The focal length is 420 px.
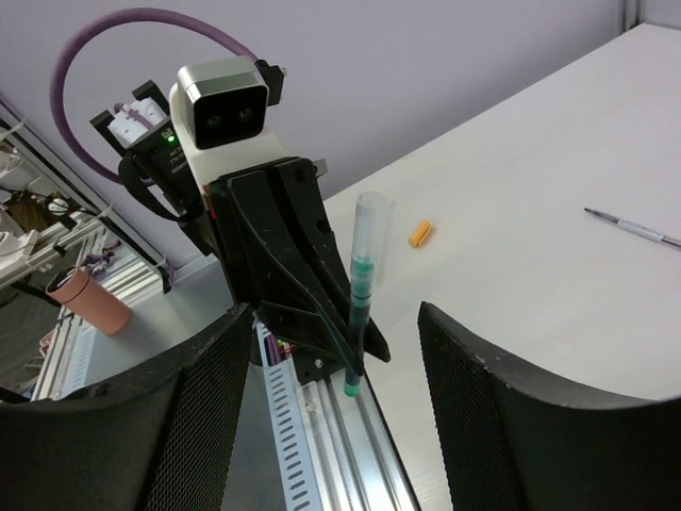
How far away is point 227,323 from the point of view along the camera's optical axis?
123 mm

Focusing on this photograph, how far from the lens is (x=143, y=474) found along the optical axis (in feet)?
0.225

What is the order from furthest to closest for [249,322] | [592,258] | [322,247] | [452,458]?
[592,258]
[322,247]
[249,322]
[452,458]

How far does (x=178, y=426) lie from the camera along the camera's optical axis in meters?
0.083

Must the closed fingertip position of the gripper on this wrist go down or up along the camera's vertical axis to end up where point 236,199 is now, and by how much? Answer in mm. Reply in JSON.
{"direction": "up", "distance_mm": 51}

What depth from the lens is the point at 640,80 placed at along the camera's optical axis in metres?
0.646

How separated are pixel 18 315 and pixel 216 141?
3422 millimetres

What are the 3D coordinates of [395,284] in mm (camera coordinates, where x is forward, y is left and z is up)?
(579, -79, -39)

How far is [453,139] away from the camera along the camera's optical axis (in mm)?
742

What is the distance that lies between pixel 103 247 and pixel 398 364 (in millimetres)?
863

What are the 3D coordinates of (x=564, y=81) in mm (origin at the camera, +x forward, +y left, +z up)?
(723, -397, 307)

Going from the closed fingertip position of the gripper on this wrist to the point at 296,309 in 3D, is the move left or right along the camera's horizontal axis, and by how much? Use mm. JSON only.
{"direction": "left", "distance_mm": 22}

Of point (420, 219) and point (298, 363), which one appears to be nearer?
point (298, 363)

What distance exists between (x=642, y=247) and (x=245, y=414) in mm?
518

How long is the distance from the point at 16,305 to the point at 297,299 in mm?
3599

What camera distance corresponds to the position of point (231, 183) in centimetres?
22.3

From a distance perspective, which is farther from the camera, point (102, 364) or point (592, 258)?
point (102, 364)

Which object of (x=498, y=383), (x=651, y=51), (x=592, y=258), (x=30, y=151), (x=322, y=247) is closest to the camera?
(x=498, y=383)

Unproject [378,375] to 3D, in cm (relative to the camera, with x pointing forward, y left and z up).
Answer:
(49.7, -4.7, -14.2)

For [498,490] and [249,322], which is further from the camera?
[249,322]

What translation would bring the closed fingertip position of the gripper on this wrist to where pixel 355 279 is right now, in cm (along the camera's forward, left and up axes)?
(2.9, -0.9, 1.1)

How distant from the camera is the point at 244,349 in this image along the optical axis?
140mm

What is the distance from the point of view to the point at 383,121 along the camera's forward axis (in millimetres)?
781

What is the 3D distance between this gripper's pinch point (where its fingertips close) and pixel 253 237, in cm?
9.7

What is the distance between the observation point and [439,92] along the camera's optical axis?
2.545ft

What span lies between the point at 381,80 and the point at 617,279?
0.495 meters

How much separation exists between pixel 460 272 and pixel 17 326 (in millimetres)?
3216
